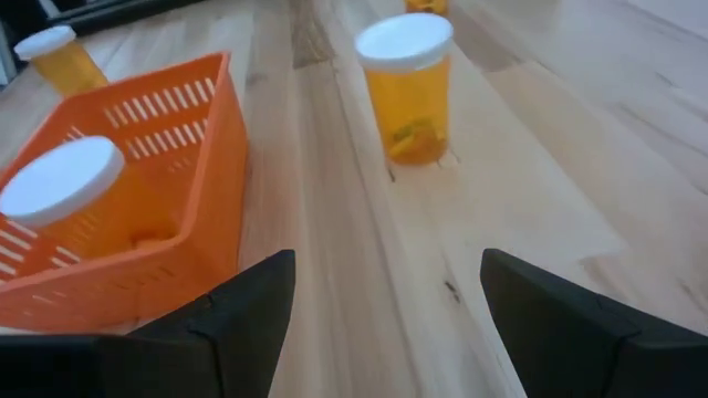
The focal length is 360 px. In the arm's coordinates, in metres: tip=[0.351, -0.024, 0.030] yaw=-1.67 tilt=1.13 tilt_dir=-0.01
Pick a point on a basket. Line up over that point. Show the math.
Basket: pixel (166, 166)
Where the gripper would land: (405, 330)
Offset right in the image ≈ -0.154 m
Offset up in the image ≈ 0.126 m
Image right, in the arm's axes = (cos(yaw), sin(yaw)) = (cos(-1.67), sin(-1.67)) = (-0.099, -0.995)
Image up, in the arm's axes = (-sin(yaw), cos(yaw)) = (0.995, -0.099)
Move = offset right × image right + offset up × image up = -0.154 × (-0.099, -0.995) + 0.126 × (0.995, -0.099) = (0.141, 0.141) m
New position = tip + move = (0.351, -0.024) + (0.141, 0.141) = (0.492, 0.117) m
Distance to move = √(0.141² + 0.141²) = 0.199 m
Lined up before moving (within 0.02 m)? 0.199 ≥ 0.02, so no
